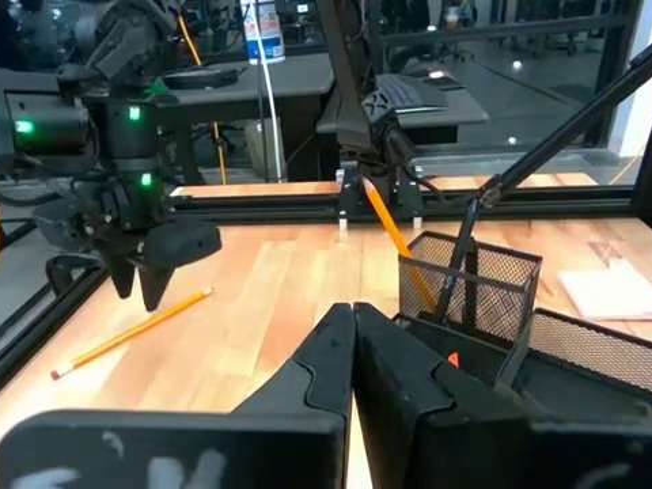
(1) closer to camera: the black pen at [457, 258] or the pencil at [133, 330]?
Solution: black pen
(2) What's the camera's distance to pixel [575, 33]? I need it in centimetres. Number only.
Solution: 306.5
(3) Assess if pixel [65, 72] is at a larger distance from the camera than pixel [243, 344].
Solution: Nope
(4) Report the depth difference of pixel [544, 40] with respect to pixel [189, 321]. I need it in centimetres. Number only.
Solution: 264.4
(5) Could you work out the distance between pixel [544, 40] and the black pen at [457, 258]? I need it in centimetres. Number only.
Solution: 342.6
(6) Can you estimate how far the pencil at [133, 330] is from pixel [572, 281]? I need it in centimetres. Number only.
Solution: 48.8
